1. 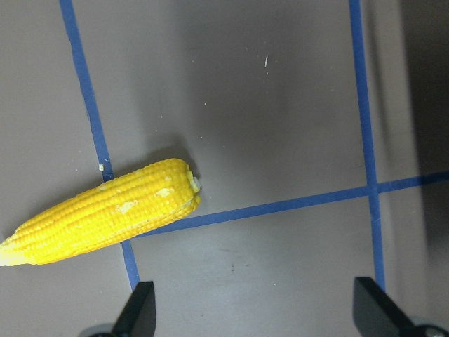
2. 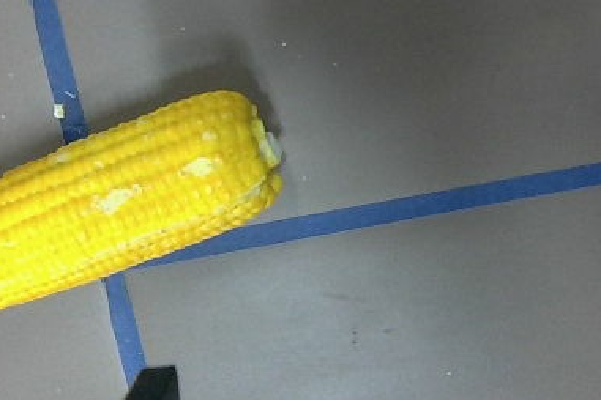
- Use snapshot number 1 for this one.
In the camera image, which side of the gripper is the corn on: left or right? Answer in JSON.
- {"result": "left"}
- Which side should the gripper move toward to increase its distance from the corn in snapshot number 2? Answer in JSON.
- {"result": "right"}
